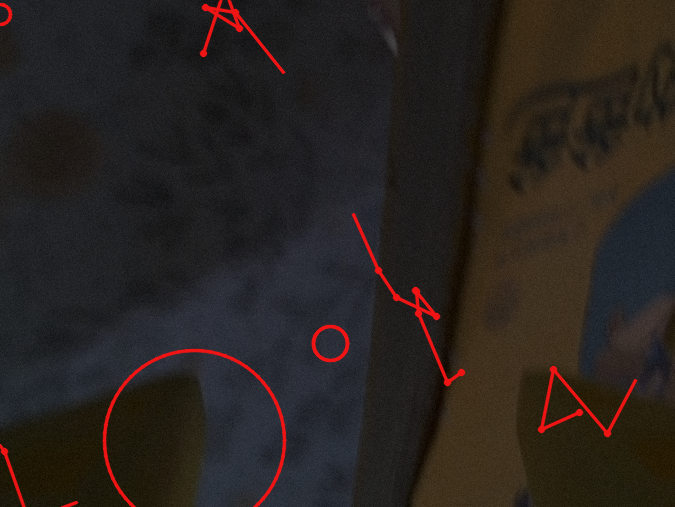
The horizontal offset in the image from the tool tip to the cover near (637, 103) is 5.0 cm right.
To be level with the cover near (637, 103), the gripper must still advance 3.3 cm.
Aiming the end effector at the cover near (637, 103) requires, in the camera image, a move up.
